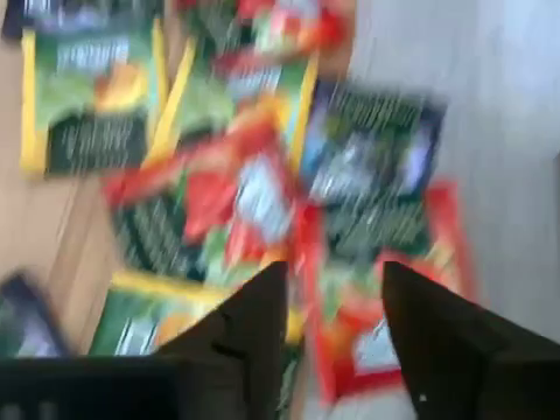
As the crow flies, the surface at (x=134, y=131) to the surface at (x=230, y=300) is 12.3 cm.
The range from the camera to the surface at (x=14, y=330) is 14.4 cm.
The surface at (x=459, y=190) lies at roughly 16.5 cm from the camera.
